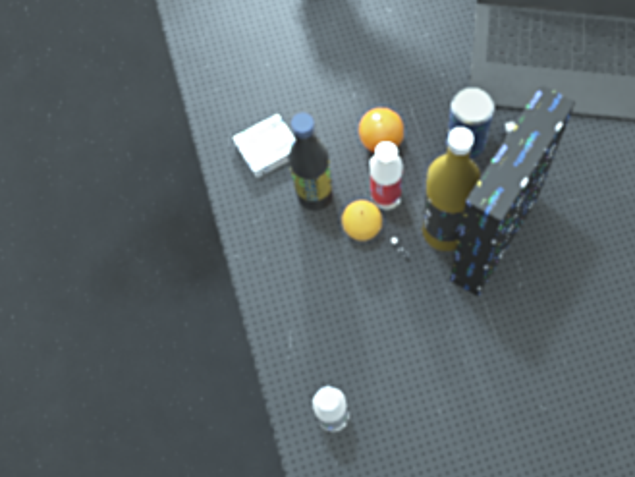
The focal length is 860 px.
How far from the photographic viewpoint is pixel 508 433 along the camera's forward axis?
4.053ft

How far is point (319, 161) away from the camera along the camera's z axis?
4.128 ft

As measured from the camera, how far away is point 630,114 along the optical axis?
1407mm

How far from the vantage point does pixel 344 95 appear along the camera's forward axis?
4.831 feet

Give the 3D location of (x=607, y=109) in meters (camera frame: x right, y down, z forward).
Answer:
(0.491, -0.221, 1.415)

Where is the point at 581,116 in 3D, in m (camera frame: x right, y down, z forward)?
(0.450, -0.208, 1.423)

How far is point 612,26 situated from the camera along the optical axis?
147.5 centimetres

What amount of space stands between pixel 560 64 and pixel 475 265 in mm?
460

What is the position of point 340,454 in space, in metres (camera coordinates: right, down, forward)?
(0.033, 0.315, 1.244)

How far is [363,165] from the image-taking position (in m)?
1.420

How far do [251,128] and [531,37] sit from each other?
51.3 centimetres

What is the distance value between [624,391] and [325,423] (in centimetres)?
45.3

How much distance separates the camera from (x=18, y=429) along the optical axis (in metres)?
2.133

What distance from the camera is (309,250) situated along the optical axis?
4.492 ft

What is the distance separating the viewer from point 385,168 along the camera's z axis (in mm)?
1272
